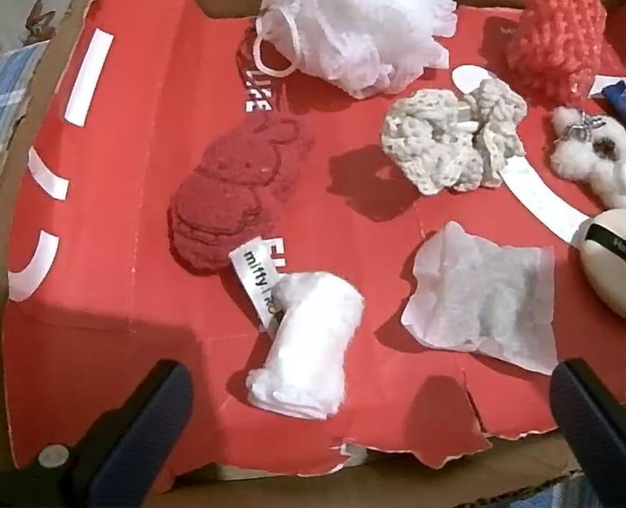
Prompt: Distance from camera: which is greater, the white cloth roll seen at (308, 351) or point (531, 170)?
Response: Farther: point (531, 170)

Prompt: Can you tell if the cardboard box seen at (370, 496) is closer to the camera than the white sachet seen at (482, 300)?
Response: yes

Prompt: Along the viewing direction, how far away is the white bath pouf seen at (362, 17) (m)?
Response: Roughly 0.165 meters from the viewpoint.

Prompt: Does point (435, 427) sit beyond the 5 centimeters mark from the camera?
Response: yes

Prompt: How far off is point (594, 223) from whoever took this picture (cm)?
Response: About 16.5 centimeters from the camera.

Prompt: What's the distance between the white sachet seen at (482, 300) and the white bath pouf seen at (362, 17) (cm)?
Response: Best guess: 12.2 centimeters.

